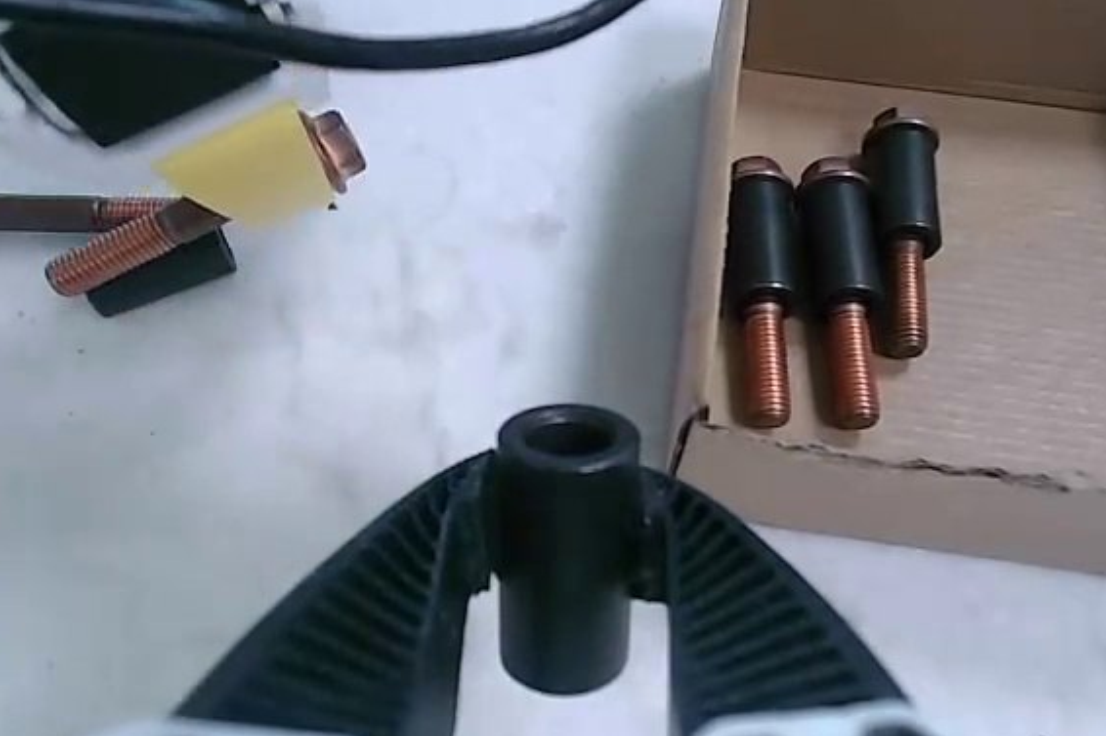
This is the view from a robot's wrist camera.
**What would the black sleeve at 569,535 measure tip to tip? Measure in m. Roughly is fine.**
around 0.04 meters

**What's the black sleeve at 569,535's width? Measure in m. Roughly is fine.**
around 0.02 meters

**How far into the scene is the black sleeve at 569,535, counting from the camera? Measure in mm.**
around 117 millimeters

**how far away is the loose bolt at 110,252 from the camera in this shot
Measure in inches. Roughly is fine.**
around 8 inches

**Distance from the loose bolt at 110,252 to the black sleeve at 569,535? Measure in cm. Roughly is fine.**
around 15 centimeters

